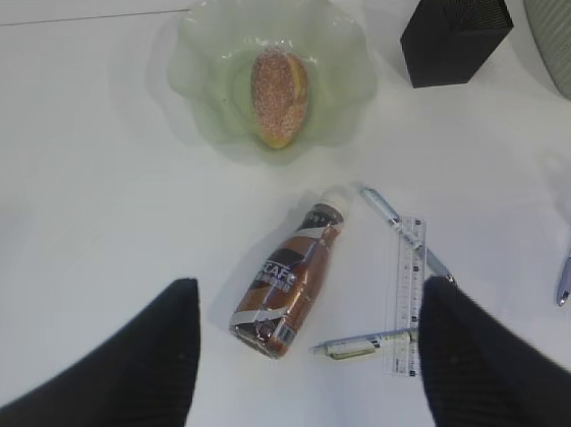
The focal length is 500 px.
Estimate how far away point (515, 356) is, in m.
0.083
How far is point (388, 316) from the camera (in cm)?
50.2
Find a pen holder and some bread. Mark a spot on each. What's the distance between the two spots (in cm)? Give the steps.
Pen holder: pixel (459, 22), depth ≈ 51.2 cm
Bread: pixel (278, 78), depth ≈ 50.9 cm
Gap in the image plane ≈ 19.2 cm
Depth gap = 51.2 − 50.9 = 0.3 cm
Total distance = √(gap in the image plane² + depth gap²) = √(19.2² + 0.3²) = 19.2 cm
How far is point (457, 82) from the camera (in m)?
0.613
